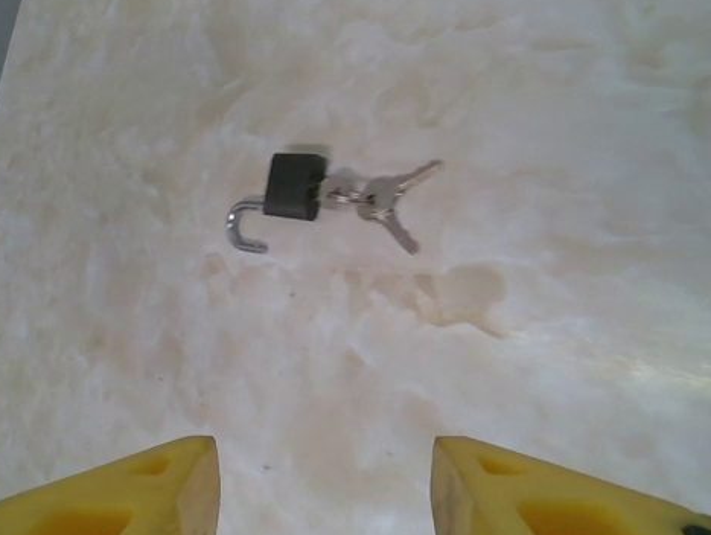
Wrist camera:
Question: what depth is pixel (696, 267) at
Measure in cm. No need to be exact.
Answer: 20 centimetres from the camera.

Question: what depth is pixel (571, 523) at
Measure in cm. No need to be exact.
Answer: 8 centimetres from the camera.

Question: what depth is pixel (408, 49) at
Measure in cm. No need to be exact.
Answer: 27 centimetres from the camera.

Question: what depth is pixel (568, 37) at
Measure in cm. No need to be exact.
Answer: 23 centimetres from the camera.

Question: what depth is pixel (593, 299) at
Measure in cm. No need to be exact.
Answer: 21 centimetres from the camera.

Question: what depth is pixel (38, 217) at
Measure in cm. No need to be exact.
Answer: 46 centimetres from the camera.

